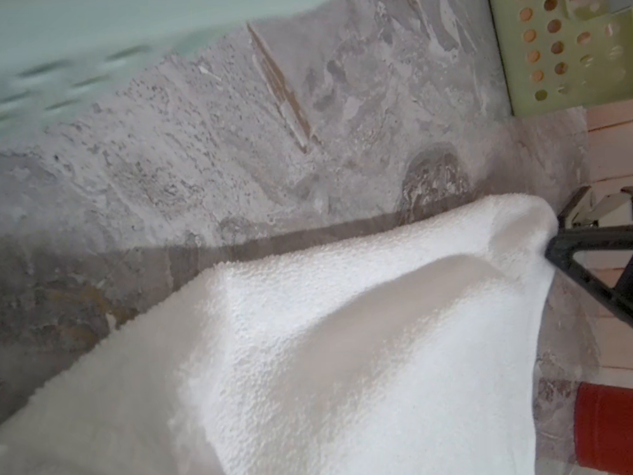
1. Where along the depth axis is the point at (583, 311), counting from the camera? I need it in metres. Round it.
0.58 metres
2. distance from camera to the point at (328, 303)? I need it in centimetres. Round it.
18 centimetres
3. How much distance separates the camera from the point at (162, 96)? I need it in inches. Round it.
5 inches
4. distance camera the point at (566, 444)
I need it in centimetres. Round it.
49 centimetres
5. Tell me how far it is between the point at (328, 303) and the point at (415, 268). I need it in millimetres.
74 millimetres
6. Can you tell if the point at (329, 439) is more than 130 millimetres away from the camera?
yep
